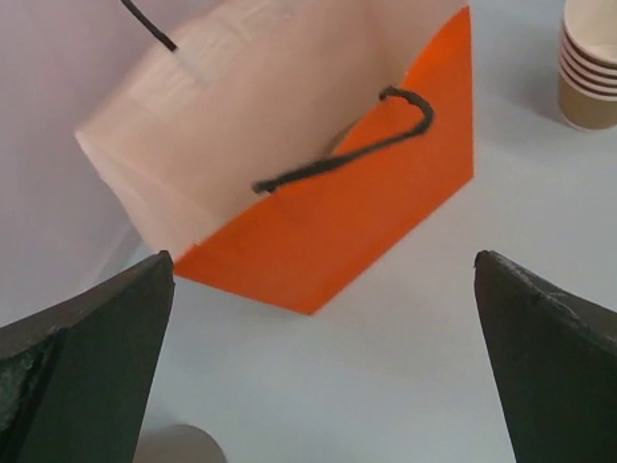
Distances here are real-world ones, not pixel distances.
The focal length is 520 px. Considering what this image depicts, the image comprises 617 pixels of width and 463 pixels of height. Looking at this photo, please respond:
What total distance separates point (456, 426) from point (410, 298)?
116mm

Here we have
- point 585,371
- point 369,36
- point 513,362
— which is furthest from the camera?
point 369,36

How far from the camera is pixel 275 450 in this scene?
493 mm

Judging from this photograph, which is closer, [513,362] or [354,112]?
[513,362]

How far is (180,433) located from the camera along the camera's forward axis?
494 mm

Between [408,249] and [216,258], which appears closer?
[216,258]

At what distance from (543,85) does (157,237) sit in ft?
1.329

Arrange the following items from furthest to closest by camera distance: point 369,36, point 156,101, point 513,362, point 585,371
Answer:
1. point 369,36
2. point 156,101
3. point 513,362
4. point 585,371

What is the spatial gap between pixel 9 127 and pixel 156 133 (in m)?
0.172

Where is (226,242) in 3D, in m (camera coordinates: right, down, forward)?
(-0.043, 0.006, 0.274)

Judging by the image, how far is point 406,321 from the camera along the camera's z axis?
1.592ft

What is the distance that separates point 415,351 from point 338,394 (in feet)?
0.268

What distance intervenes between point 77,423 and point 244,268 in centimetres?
22.0

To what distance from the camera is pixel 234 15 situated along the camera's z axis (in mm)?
333

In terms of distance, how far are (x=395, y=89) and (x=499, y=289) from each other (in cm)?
15.2

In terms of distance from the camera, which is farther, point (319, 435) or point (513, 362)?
point (319, 435)

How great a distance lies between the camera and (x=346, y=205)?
1.087 ft

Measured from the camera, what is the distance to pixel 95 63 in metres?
0.471

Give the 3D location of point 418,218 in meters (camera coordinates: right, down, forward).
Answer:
(0.103, -0.012, 0.487)

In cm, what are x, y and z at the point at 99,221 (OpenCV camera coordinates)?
(-22.7, -1.1, 57.2)

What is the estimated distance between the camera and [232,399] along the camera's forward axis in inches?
20.39

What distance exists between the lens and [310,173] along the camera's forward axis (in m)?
0.265

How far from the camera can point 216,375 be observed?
0.529 metres
